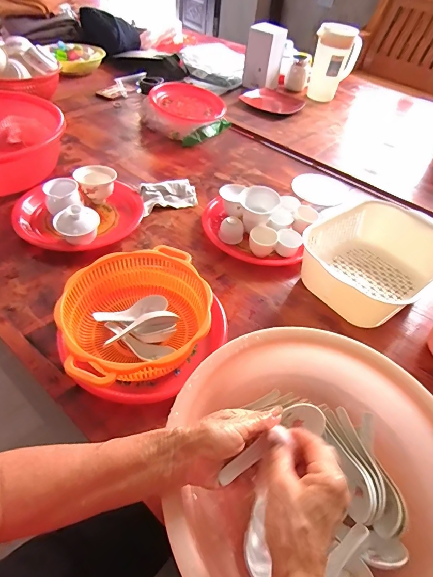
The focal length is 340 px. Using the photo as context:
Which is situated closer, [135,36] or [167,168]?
[167,168]

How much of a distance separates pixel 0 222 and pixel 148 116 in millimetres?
574

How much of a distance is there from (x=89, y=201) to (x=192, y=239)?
25.7 centimetres

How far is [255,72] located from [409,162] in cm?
66.8

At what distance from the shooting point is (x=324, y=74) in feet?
4.255

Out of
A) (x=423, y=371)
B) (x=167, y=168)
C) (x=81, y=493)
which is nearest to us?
(x=81, y=493)

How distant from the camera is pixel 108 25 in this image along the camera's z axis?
4.524 ft

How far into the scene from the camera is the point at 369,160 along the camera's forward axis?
108.3 centimetres

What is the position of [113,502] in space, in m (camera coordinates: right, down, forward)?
(-0.092, 0.190, 0.304)

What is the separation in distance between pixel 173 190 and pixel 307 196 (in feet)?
1.159

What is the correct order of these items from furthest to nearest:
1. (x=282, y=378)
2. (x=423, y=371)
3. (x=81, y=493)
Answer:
(x=423, y=371), (x=282, y=378), (x=81, y=493)

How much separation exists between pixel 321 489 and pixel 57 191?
2.350ft

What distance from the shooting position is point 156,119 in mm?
1054

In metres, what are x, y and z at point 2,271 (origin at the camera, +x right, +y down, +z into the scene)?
(-0.394, -0.032, 0.630)

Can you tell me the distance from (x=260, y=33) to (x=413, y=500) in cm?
146.1

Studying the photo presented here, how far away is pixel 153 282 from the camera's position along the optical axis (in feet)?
2.000

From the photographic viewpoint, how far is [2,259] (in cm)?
65.6

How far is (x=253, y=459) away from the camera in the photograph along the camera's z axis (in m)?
0.353

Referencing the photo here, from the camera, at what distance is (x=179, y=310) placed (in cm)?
60.1

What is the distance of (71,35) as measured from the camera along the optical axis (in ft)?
4.700

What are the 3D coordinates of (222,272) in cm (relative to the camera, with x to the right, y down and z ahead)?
(1.2, -3.1, 68.2)

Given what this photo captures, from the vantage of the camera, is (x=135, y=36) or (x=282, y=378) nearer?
(x=282, y=378)

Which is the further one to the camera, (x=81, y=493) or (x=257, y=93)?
(x=257, y=93)
